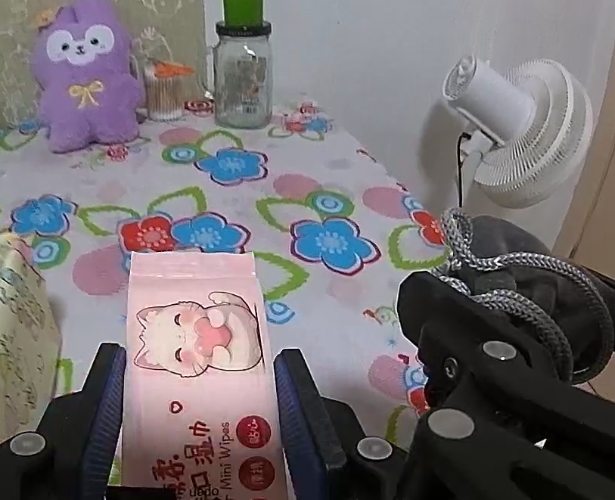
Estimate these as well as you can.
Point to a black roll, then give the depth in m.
The camera can't see the black roll from here.

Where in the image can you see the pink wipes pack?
column 200, row 376

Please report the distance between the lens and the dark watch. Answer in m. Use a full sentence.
No dark watch in view, so I can't say.

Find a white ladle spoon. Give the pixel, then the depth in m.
This photo doesn't show any white ladle spoon.

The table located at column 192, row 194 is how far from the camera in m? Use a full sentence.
The table located at column 192, row 194 sits 0.464 m from the camera.

